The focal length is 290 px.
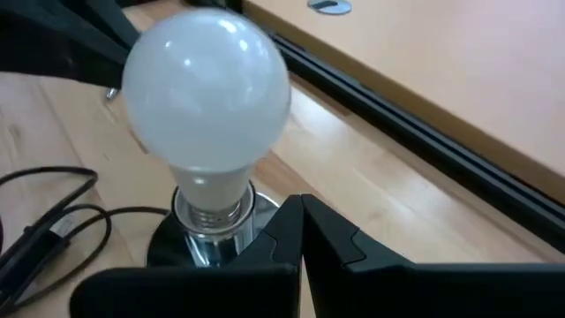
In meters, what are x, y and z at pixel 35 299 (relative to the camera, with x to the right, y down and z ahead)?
(-0.148, 0.086, 0.172)

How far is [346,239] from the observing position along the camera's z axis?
70 millimetres

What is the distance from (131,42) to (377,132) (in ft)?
0.770

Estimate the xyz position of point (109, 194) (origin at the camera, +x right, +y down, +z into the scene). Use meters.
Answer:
(-0.135, 0.029, 0.226)

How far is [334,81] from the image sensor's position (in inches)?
12.54

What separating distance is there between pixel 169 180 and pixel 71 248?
7.9cm

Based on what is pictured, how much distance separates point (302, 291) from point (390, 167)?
0.138m

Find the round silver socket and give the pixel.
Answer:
[205,238]

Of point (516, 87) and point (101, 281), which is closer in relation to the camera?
point (101, 281)

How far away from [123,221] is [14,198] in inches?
3.55

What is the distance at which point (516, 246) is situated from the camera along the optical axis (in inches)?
8.43

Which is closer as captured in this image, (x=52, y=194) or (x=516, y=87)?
(x=52, y=194)

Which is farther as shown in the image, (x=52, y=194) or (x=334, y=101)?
(x=334, y=101)

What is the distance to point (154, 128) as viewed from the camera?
0.091 metres

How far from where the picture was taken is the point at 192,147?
0.093 m

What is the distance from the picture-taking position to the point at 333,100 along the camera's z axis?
321 millimetres

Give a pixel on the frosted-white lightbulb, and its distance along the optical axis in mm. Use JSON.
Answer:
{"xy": [206, 88], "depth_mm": 87}

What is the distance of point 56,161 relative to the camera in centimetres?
24.5

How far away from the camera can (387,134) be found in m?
0.287
